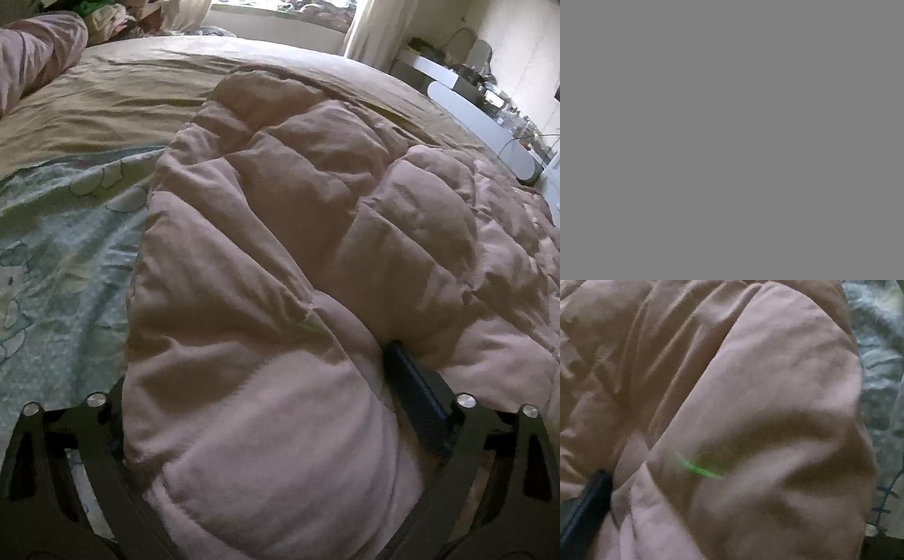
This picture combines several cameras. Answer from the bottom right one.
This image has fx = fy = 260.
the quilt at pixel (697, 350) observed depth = 95 millimeters
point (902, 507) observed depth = 92 millimeters
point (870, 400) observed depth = 119 millimeters
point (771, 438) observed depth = 67 millimeters
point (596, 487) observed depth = 87 millimeters
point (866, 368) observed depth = 127 millimeters
